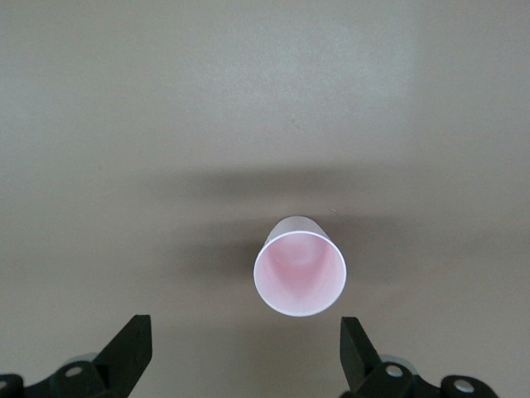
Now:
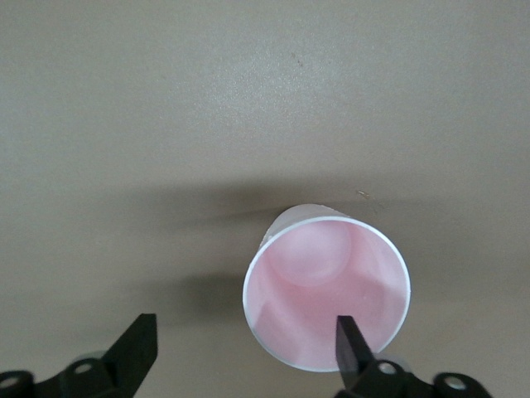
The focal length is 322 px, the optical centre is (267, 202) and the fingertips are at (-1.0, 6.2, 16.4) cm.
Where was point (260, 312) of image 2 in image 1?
[263, 282]
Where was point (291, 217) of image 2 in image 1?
[286, 227]
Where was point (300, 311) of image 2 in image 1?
[286, 281]
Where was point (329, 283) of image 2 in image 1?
[307, 267]
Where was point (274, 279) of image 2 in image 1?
[273, 263]
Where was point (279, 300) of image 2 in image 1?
[275, 275]
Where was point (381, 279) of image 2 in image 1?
[335, 273]
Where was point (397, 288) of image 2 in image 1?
[341, 279]
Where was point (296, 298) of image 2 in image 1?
[285, 274]
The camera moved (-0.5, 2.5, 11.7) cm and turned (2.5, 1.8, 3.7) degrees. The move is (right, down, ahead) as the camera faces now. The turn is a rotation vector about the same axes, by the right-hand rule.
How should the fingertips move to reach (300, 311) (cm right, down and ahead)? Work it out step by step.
Match in image 1: (286, 281)
Lens distortion: small
With the camera's turn undone = (286, 281) rotated by (-2.5, -1.8, -3.7) degrees = (282, 295)
Shift in x = 282 - 300 = -18 px
Pixels from centre = 282 - 267 = 15 px
Depth = (focal length × move right - pixels from centre × move ahead) / shift = (322 × (-0.5) - 15 × 11.7) / (-18) = (-161 - 175.5) / (-18) = -336.5 / (-18) = 18.7 cm
Right of the camera = (x - centre x) × depth / focal length = (300 - 267) × 18.7 / 322 = 1.9 cm
Down from the camera = (y - centre y) × depth / focal length = (311 - 202) × 18.7 / 322 = 6.3 cm
Offset = (right, down, depth) - fingertips = (1.9, 6.3, 18.7) - (-1.0, 6.2, 16.4) = (2.9, 0.1, 2.3) cm
Between the fingers? no
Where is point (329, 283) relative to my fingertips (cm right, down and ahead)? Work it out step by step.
Match in image 1: (307, 267)
Lens distortion: small
With the camera's turn undone = (307, 267) rotated by (-2.5, -1.8, -3.7) degrees = (302, 279)
Shift in x = 302 - 329 = -27 px
Pixels from centre = 302 - 267 = 35 px
Depth = (focal length × move right - pixels from centre × move ahead) / shift = (322 × (-0.5) - 35 × 11.7) / (-27) = (-161 - 409.5) / (-27) = -570.5 / (-27) = 21.1 cm
Right of the camera = (x - centre x) × depth / focal length = (329 - 267) × 21.1 / 322 = 4.1 cm
Down from the camera = (y - centre y) × depth / focal length = (283 - 202) × 21.1 / 322 = 5.3 cm
Offset = (right, down, depth) - fingertips = (4.1, 5.3, 21.1) - (-1.0, 6.2, 16.4) = (5.1, -0.9, 4.7) cm
Between the fingers? no
